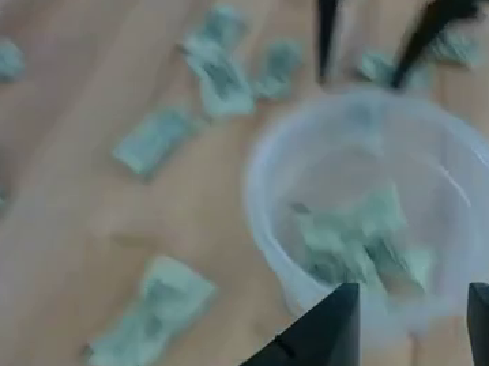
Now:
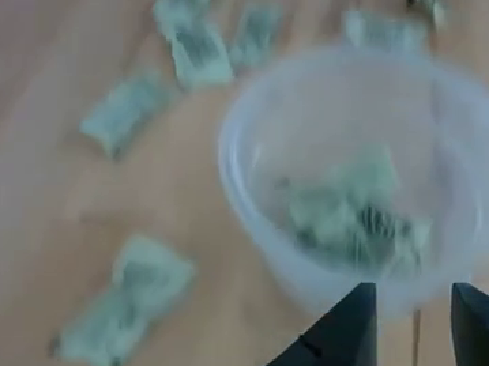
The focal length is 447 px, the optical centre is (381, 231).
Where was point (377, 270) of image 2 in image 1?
[383, 295]
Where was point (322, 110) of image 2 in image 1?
[336, 149]
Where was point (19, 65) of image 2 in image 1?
[61, 94]
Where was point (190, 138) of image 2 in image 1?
[212, 165]
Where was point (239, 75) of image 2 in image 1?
[259, 106]
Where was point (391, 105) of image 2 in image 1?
[399, 145]
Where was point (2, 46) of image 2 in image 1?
[46, 77]
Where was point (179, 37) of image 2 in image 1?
[207, 72]
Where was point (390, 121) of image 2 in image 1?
[397, 159]
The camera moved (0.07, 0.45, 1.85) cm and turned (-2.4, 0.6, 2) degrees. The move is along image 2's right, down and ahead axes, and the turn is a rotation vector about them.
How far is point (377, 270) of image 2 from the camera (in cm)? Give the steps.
In image 1: (383, 295)
Lens distortion: small
With the camera's turn undone = (383, 295) rotated by (2.4, -0.6, -2) degrees = (380, 276)
Disparity in y = 276 − 270 = 6 px, too small to triangulate
Depth ≈ 20.7 cm
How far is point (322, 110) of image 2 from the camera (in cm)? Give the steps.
In image 1: (336, 149)
Lens distortion: small
With the camera's turn undone = (336, 149) rotated by (2.4, -0.6, -2) degrees = (328, 131)
Disparity in y = 131 − 110 = 21 px
Pixels from centre = 131 − 231 = -100 px
Depth = (focal length × move down − pixels from centre × move ahead) ÷ disparity = (447 × 0.45 − (-100) × 1.85) ÷ 21 = (201.15 − (-185)) ÷ 21 = 386.15 ÷ 21 = 18.4 cm
